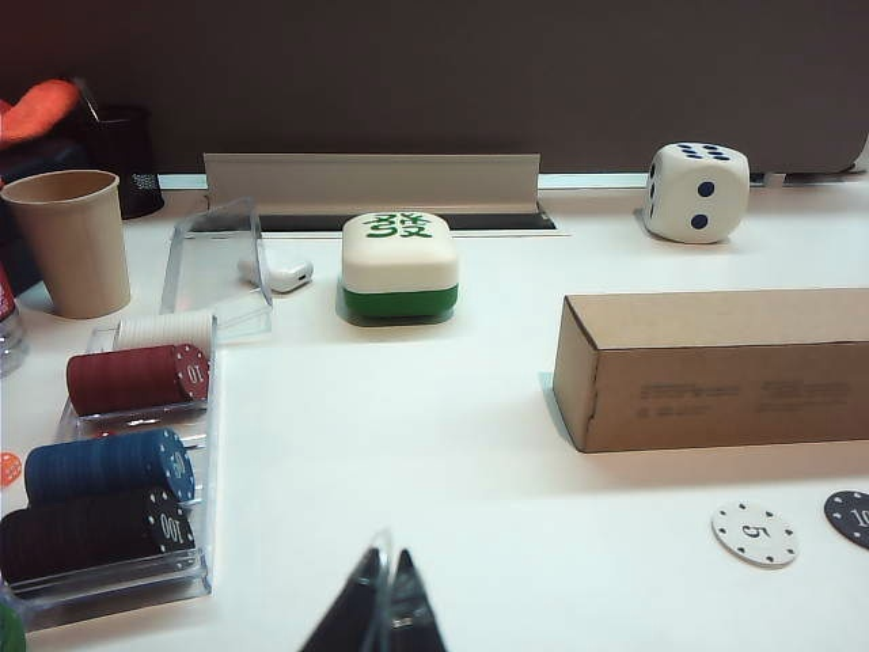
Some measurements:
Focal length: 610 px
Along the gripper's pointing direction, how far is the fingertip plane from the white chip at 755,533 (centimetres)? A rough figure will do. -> ~15 cm
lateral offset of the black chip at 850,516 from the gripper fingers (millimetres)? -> Right by 207 mm
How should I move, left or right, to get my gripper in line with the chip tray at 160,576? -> Left
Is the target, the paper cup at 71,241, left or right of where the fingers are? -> Left
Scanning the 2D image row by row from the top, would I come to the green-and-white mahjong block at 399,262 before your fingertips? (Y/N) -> Y
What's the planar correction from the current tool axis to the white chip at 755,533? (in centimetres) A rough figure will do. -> Right by 16 cm, then down by 15 cm
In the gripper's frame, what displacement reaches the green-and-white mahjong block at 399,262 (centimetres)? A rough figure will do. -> Left by 3 cm, then down by 9 cm, then forward by 34 cm
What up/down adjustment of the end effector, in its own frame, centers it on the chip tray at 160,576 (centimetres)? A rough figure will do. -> Down by 13 cm
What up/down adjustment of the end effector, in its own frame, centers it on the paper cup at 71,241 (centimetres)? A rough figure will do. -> Down by 8 cm
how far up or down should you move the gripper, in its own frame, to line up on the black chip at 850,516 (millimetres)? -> Down by 150 mm
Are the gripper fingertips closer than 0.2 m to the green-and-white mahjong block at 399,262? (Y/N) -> N
